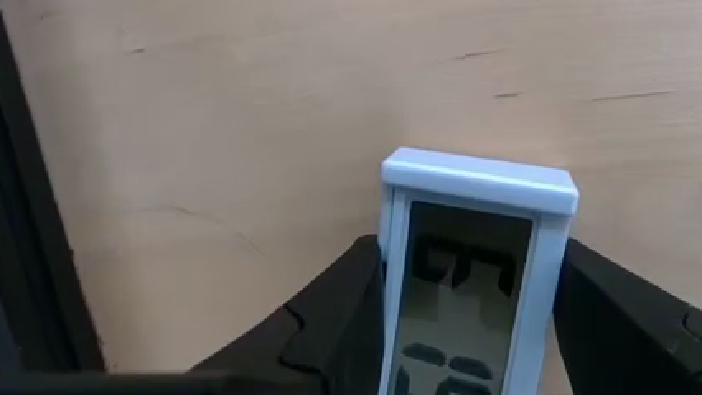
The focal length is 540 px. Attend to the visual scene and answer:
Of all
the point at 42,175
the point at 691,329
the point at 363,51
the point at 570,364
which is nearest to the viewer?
the point at 691,329

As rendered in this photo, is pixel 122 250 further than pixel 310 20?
Yes

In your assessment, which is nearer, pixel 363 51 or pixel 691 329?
pixel 691 329

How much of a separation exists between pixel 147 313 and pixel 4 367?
30mm

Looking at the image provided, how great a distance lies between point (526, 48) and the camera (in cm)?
9.6

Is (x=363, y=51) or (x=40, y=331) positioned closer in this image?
(x=363, y=51)

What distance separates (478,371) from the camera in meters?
0.099

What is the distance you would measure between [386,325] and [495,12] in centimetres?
6.2

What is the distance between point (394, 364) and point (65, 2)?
100 millimetres

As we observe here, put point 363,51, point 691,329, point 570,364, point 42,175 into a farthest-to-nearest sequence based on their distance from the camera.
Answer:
point 42,175, point 363,51, point 570,364, point 691,329

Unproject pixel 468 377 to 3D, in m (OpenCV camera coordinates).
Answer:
(0.022, 0.034, 0.100)

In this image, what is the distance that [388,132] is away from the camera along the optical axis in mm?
108

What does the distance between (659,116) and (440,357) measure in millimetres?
61

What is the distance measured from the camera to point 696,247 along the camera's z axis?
9.9 centimetres

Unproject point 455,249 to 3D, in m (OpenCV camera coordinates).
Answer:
(0.019, 0.009, 0.094)

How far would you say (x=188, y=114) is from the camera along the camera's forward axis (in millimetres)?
118

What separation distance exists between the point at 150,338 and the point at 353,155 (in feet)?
0.229

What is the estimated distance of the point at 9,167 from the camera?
126 millimetres

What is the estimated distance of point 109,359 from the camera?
0.142 metres

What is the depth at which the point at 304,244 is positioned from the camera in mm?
120

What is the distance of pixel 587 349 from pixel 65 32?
0.392 feet

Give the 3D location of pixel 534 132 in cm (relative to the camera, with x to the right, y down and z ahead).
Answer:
(3.6, -1.3, 10.0)

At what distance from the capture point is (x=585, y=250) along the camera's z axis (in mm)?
90
